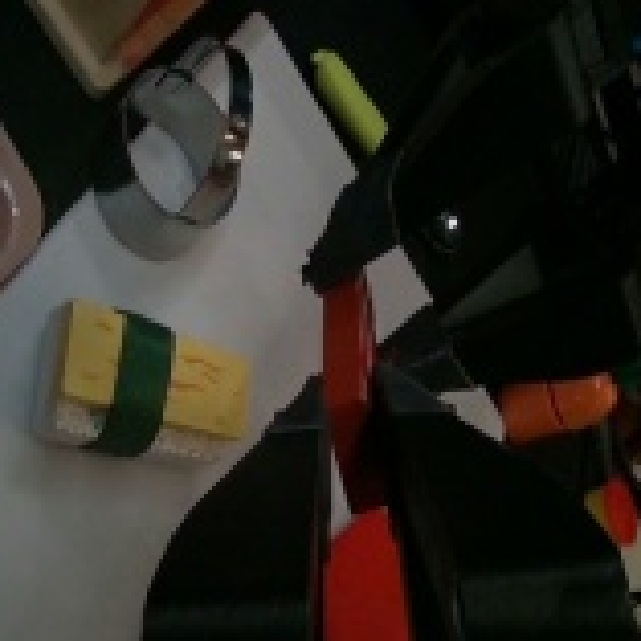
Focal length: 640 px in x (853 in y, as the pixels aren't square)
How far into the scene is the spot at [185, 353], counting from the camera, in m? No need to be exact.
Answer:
Approx. 0.24m.
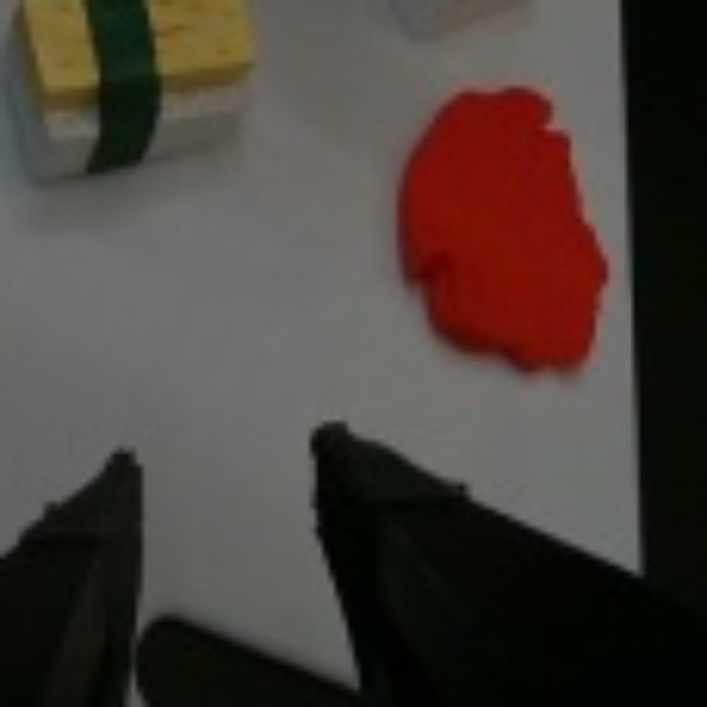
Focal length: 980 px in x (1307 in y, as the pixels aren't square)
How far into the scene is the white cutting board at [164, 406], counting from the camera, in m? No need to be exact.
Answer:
Approx. 0.28m.
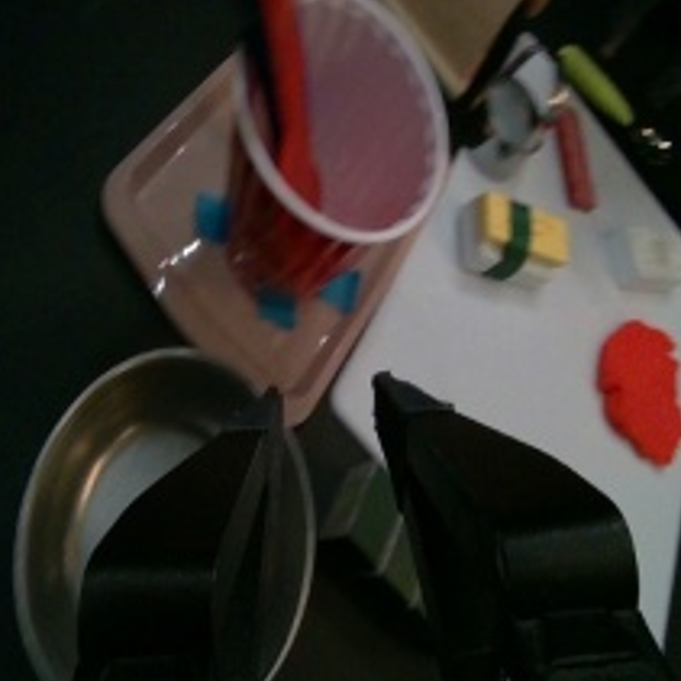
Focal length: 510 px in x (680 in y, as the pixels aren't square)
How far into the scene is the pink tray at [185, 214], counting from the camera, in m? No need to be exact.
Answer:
Approx. 0.27m.
